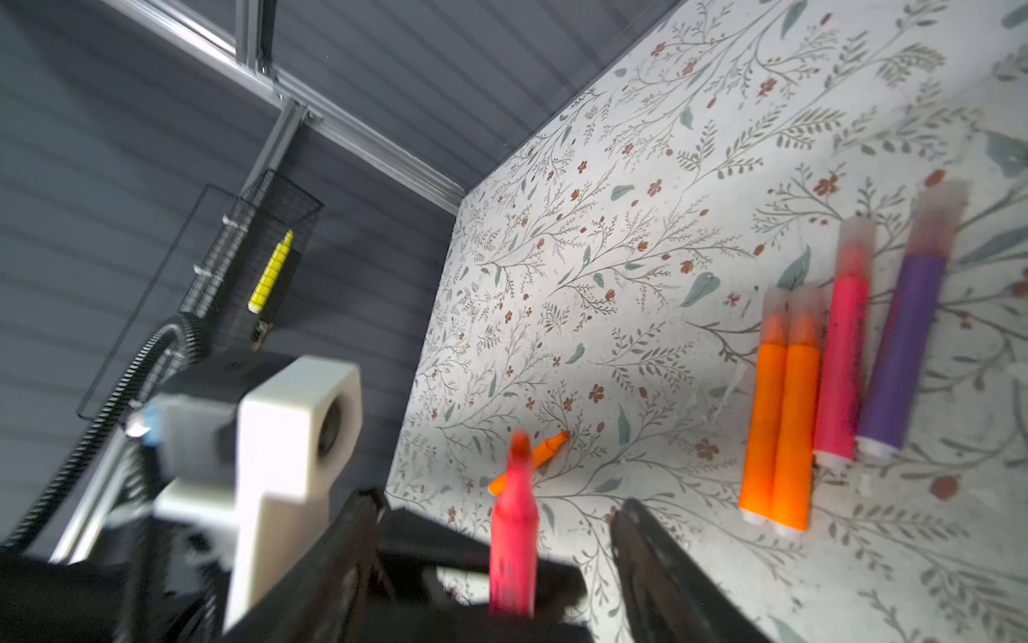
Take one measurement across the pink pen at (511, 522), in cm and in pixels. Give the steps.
Physical size ≈ 1.4 cm
Endpoints: (492, 522), (538, 524)
Apparent size = √((538 - 492)² + (524 - 522)²) = 46 px
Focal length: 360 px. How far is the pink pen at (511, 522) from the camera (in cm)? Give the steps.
Distance = focal length · physical size / apparent size = 360 · 1.4 / 46 = 11.0 cm
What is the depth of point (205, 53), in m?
0.630
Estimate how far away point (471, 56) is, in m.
0.581
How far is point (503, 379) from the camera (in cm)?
46.1
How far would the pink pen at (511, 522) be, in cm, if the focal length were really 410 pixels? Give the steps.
Distance = focal length · physical size / apparent size = 410 · 1.4 / 46 = 12.5 cm
